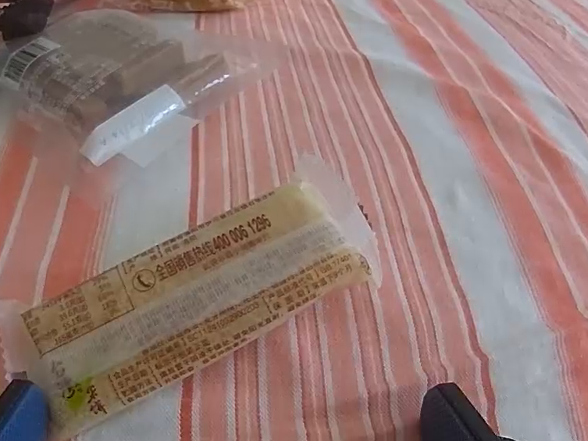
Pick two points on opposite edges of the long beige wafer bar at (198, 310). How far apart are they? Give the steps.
Actual size ≈ 3.3 cm
Edges: (164, 242), (222, 356)
Size in pixels = sqrt((222 - 164)^2 + (356 - 242)^2) = 128 px
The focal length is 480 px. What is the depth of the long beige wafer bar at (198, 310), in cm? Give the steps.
Distance = focal length * actual size / size in pixels = 480 * 3.3 / 128 = 12.4 cm
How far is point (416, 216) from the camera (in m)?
0.150
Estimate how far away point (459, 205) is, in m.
0.152
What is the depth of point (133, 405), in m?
0.113
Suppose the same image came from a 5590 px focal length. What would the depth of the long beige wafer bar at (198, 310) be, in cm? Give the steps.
Distance = focal length * actual size / size in pixels = 5590 * 3.3 / 128 = 144.1 cm
